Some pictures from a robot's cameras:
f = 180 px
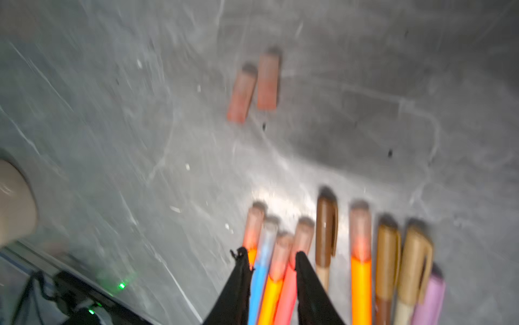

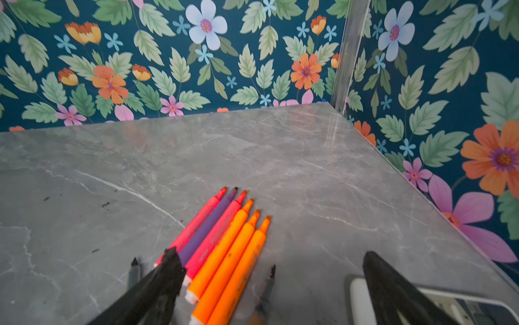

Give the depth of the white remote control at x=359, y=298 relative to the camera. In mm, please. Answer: Around 176mm.
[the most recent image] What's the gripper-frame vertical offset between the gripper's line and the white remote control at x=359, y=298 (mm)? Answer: Down by 104mm.
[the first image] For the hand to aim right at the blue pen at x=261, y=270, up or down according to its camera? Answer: Down.
